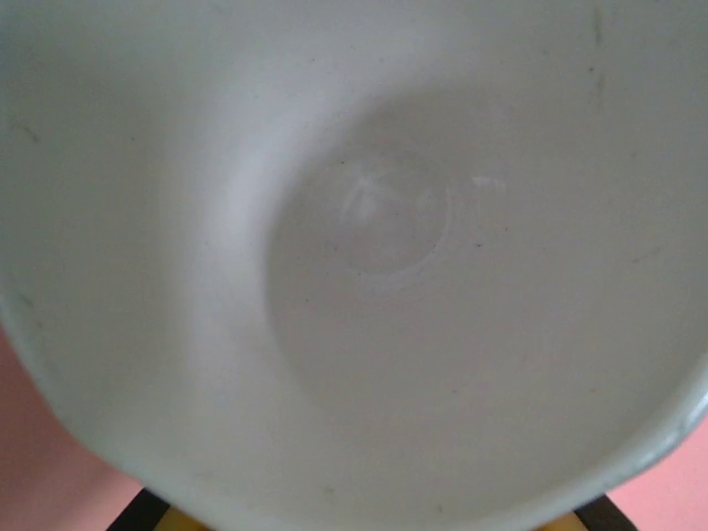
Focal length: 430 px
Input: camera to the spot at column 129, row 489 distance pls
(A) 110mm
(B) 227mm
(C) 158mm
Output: (C) 158mm
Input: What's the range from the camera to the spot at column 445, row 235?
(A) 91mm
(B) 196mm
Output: (A) 91mm
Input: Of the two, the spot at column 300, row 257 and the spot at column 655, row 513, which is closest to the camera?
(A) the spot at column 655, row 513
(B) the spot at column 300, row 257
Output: (B) the spot at column 300, row 257
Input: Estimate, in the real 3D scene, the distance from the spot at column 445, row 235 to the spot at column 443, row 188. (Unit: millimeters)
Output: 10mm
